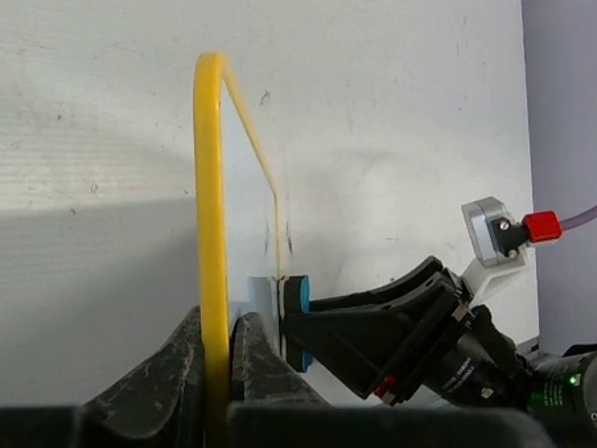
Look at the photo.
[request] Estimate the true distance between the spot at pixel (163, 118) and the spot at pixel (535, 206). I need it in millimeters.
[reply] roughly 648 mm
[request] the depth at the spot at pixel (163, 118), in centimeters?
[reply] roughly 34.3 cm
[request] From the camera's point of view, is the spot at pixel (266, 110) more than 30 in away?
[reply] no
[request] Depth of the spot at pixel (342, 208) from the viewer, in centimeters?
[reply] roughly 46.9 cm
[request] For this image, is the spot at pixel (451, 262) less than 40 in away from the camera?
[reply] yes
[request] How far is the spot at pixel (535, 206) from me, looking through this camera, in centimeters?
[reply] roughly 81.4 cm
